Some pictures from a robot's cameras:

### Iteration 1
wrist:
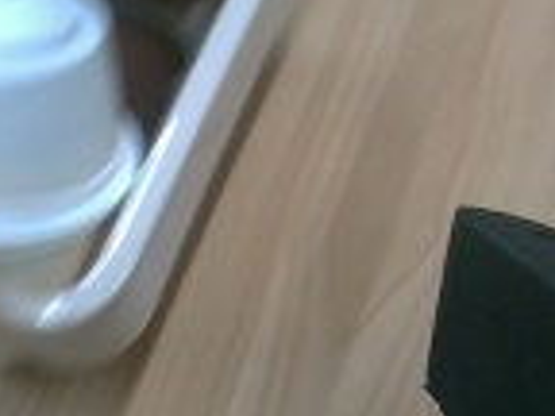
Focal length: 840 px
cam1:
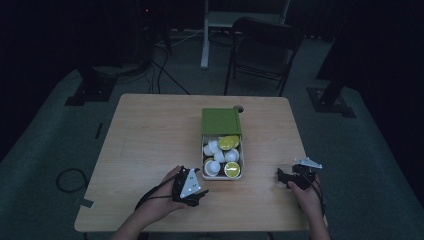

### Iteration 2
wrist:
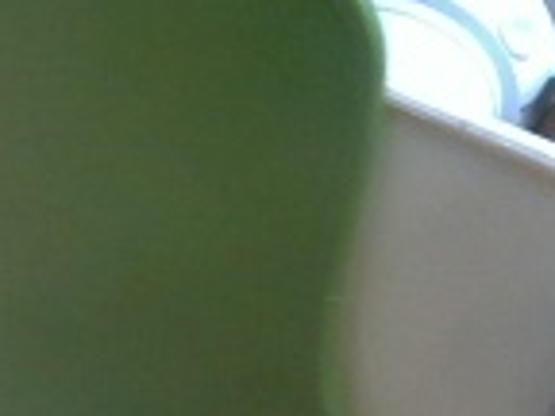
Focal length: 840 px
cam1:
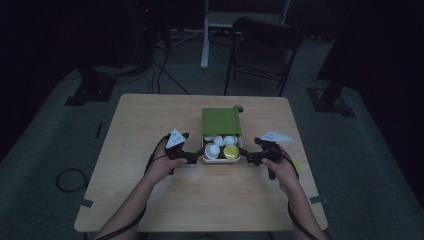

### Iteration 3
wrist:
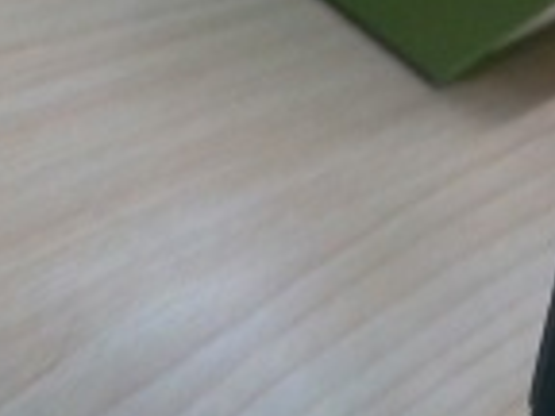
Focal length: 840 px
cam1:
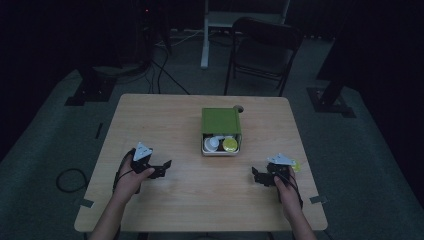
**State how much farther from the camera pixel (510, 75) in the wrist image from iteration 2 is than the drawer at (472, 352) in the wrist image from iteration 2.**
Estimated 9.3 centimeters.

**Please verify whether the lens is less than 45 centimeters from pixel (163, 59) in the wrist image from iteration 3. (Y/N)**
Y

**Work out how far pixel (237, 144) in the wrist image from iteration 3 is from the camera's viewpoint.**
21.0 centimeters from the camera.

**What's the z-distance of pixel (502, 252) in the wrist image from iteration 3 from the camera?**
20.6 centimeters or so.

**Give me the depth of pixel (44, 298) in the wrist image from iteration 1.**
12.7 centimeters from the camera.

